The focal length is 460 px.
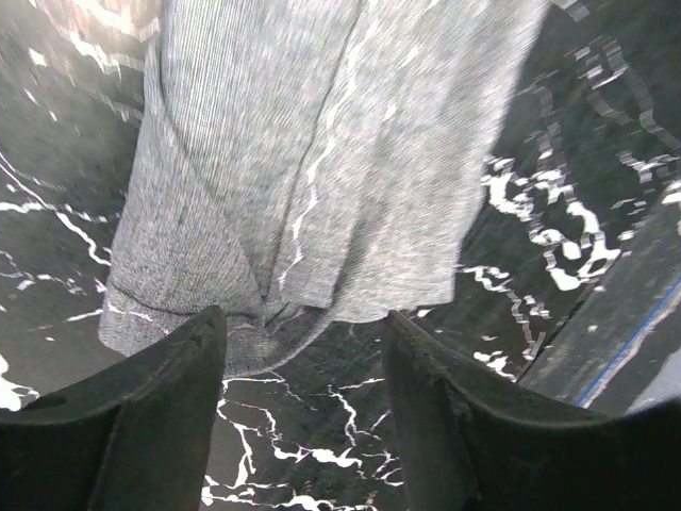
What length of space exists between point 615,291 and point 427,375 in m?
0.27

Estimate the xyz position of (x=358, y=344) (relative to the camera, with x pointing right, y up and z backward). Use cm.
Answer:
(0.9, -4.6, -23.7)

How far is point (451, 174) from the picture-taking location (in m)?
0.20

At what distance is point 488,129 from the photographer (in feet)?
0.64

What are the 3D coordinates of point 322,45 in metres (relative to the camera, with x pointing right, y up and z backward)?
(-0.006, 0.074, -0.163)

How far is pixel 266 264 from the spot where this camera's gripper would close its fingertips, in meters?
0.04

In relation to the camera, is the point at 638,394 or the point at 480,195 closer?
the point at 480,195

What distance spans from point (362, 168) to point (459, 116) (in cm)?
4.9

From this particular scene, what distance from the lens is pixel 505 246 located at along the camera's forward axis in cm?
25.3

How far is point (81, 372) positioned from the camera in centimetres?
18.4

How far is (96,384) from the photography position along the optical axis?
81 millimetres

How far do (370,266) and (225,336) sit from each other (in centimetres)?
7.4

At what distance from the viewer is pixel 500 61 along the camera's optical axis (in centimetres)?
18.6

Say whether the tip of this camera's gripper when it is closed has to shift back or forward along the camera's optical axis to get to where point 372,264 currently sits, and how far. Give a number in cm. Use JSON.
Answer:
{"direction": "forward", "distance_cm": 4.8}

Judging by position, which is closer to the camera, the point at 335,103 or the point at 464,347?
the point at 335,103

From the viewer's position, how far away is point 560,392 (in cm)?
32.4

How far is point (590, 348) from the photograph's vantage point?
317 millimetres

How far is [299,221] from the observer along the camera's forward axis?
0.18 metres

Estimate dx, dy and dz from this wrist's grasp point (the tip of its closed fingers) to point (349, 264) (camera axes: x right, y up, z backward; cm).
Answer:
(1.6, 1.5, -4.2)

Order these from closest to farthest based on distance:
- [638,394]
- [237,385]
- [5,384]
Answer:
[5,384]
[237,385]
[638,394]

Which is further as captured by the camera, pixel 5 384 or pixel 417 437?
pixel 5 384

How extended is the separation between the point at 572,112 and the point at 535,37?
0.150 ft

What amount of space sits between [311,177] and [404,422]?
9.5cm

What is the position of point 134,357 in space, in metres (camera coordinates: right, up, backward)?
(-0.045, -0.022, -0.097)

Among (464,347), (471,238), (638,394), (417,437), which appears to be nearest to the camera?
(417,437)

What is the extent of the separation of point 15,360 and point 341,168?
0.488ft

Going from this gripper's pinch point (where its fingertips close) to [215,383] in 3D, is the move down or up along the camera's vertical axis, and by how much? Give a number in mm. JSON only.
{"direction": "down", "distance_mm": 18}
